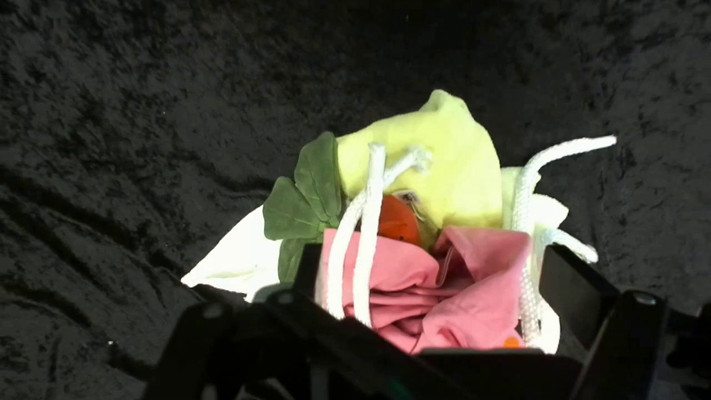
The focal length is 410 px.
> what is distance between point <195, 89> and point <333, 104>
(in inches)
5.6 in
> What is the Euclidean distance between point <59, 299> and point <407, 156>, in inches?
16.8 in
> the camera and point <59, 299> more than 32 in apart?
no
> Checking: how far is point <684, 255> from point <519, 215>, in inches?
9.0 in
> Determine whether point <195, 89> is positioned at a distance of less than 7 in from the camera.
no
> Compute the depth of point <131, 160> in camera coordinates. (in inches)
17.0 in
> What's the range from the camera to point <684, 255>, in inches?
18.3 in
